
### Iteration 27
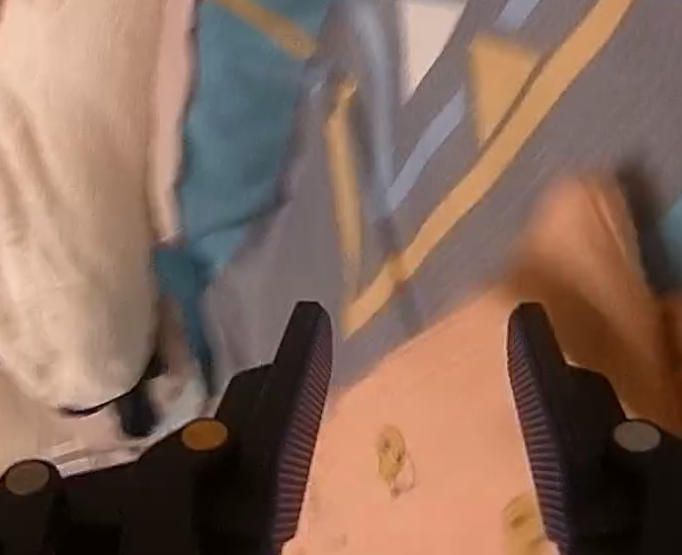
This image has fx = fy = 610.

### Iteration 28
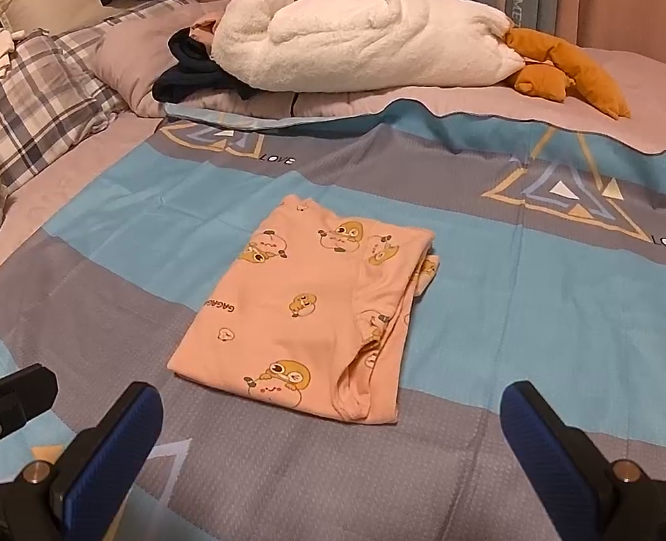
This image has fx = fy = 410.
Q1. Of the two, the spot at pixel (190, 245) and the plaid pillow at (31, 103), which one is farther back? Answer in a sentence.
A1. Of the spot at pixel (190, 245) and the plaid pillow at (31, 103), the one farther from the camera is the plaid pillow at (31, 103).

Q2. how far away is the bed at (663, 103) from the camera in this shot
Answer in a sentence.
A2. The range from the camera to the bed at (663, 103) is 62.4 centimeters.

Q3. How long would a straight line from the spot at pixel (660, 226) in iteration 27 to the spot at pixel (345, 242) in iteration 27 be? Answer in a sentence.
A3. The Euclidean distance from the spot at pixel (660, 226) in iteration 27 to the spot at pixel (345, 242) in iteration 27 measures 17.5 centimeters.

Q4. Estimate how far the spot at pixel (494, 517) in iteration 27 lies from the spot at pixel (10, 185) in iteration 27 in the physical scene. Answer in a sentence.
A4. Going straight from the spot at pixel (10, 185) in iteration 27 to the spot at pixel (494, 517) in iteration 27 covers 43.3 centimeters.

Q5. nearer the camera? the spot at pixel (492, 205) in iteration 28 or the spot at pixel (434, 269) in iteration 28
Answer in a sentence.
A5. In the comparison between the spot at pixel (492, 205) in iteration 28 and the spot at pixel (434, 269) in iteration 28, the closer to the camera is the spot at pixel (434, 269) in iteration 28.

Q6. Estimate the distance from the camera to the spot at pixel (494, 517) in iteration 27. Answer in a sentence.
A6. Measured from the camera, the spot at pixel (494, 517) in iteration 27 is 16.7 centimeters away.

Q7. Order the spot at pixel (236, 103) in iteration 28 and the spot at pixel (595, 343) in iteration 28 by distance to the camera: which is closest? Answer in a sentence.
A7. The nearer to the camera, of the spot at pixel (236, 103) in iteration 28 and the spot at pixel (595, 343) in iteration 28, is the spot at pixel (595, 343) in iteration 28.

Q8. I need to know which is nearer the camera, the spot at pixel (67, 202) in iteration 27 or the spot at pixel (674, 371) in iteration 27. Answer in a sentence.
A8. The spot at pixel (67, 202) in iteration 27 and the spot at pixel (674, 371) in iteration 27 differ in depth, and the closer of them is the spot at pixel (674, 371) in iteration 27.

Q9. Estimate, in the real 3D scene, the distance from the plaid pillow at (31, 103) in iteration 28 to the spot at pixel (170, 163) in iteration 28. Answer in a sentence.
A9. The Euclidean distance from the plaid pillow at (31, 103) in iteration 28 to the spot at pixel (170, 163) in iteration 28 measures 44.6 centimeters.

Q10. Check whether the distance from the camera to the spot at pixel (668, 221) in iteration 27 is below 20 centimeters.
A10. yes

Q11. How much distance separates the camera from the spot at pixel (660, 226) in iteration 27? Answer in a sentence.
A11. By my estimate, the spot at pixel (660, 226) in iteration 27 is 11.6 centimeters from the camera.

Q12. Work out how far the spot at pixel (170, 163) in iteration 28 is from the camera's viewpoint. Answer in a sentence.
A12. From where the picture was taken, the spot at pixel (170, 163) in iteration 28 is about 62.0 centimeters away.

